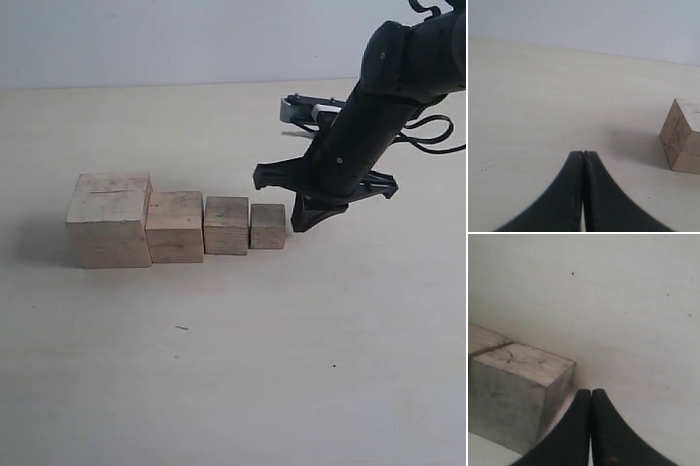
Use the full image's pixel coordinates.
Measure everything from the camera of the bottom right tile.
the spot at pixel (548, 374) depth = 12 centimetres
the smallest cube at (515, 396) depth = 11 centimetres
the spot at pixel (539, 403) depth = 11 centimetres
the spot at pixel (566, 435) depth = 8 centimetres
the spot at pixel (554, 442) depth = 7 centimetres
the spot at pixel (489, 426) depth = 12 centimetres
